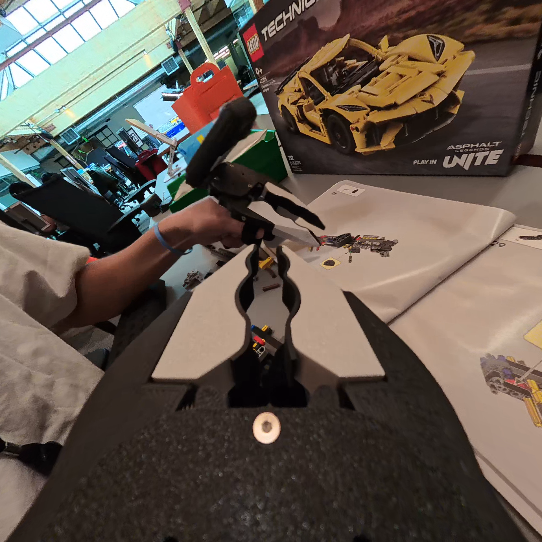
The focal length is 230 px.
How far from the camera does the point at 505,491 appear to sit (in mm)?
124

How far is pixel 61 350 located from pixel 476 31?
58.4cm

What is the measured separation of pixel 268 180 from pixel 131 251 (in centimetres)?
24.9

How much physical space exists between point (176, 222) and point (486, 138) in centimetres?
39.1

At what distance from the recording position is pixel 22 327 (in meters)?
0.285

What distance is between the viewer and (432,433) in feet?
0.171

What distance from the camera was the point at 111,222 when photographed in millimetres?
1353

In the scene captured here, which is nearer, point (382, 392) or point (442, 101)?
point (382, 392)

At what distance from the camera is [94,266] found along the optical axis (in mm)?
395

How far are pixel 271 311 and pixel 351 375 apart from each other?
9.09 inches

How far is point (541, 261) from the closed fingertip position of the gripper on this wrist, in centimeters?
22.5

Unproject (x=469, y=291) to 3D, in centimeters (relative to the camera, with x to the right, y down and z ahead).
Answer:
(17.1, 1.8, 19.6)

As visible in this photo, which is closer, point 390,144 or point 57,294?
point 390,144

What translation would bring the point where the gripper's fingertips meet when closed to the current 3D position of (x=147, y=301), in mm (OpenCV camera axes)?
(-226, 71, 267)

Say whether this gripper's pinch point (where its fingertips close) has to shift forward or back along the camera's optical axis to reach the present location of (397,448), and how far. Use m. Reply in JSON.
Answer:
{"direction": "back", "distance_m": 0.106}

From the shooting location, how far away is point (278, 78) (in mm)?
392

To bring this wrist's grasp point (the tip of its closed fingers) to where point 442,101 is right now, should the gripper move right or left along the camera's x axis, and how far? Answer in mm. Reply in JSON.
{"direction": "right", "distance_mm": 193}

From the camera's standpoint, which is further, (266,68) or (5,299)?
(266,68)

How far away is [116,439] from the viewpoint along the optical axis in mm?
51

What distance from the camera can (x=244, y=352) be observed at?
0.071m

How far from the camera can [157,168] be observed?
9.308 feet

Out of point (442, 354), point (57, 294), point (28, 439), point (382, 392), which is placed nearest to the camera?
point (382, 392)

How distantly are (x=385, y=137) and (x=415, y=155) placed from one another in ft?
0.164

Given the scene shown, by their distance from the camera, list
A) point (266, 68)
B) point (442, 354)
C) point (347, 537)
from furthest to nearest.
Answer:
point (266, 68), point (442, 354), point (347, 537)

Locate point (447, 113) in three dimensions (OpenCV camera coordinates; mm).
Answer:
(201, -179, 259)

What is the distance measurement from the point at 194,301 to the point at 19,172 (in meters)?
7.375

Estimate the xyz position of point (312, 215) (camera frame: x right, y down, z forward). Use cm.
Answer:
(5.6, -7.5, 30.7)
